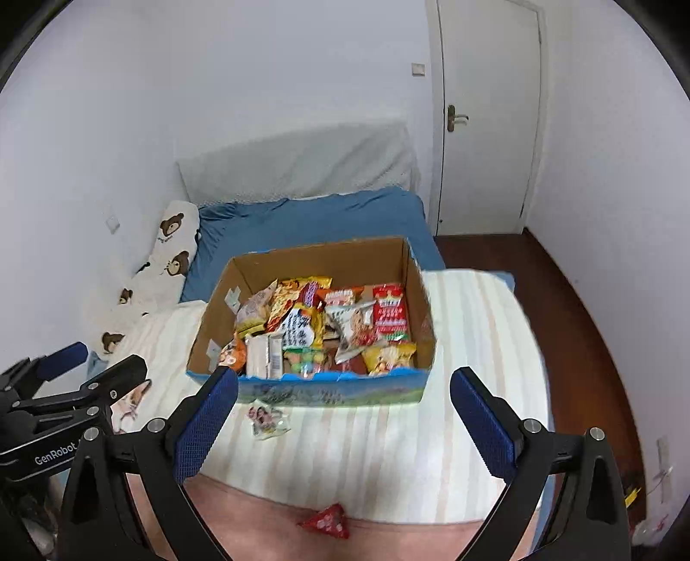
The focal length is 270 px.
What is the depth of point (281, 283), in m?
0.514
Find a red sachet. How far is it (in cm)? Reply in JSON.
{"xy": [336, 521], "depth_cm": 25.1}
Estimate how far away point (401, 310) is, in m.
0.457
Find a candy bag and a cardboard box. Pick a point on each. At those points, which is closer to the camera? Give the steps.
Candy bag: at (379, 359), depth ≈ 37.8 cm
Cardboard box: at (377, 260), depth ≈ 47.7 cm
Compare the depths: 37.8 < 47.7
Answer: candy bag
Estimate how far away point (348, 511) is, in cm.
26.5
